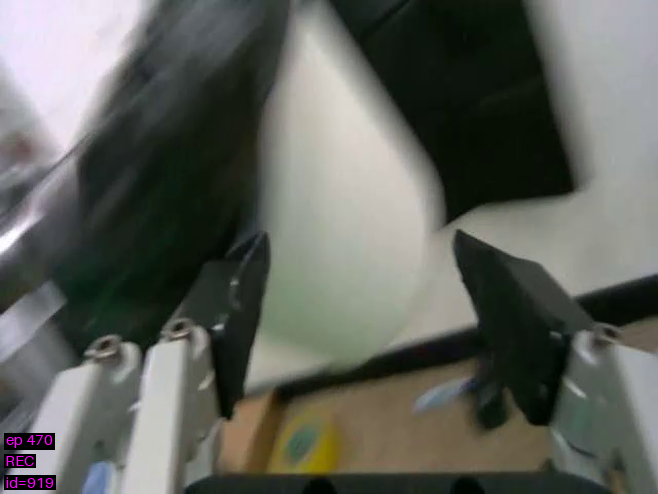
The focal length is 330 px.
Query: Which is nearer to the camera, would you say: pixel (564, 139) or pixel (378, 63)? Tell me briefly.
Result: Looking at pixel (564, 139) and pixel (378, 63), what sits nearer the lens is pixel (564, 139).
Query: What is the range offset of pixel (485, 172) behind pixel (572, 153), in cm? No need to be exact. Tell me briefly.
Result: Along the optical axis, pixel (485, 172) is offset behind pixel (572, 153) by 6 centimetres.
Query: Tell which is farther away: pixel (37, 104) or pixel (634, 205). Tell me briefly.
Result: From the camera's viewpoint, the farther of pixel (37, 104) and pixel (634, 205) is pixel (37, 104).
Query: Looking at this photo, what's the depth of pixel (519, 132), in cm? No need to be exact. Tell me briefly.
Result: In camera coordinates, pixel (519, 132) has a depth of 39 centimetres.
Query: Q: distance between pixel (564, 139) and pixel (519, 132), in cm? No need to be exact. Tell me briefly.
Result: Pixel (564, 139) and pixel (519, 132) are 5 centimetres apart.
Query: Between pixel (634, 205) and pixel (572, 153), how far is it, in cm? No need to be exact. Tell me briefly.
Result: Taking depth into account, pixel (572, 153) and pixel (634, 205) are 13 centimetres apart.
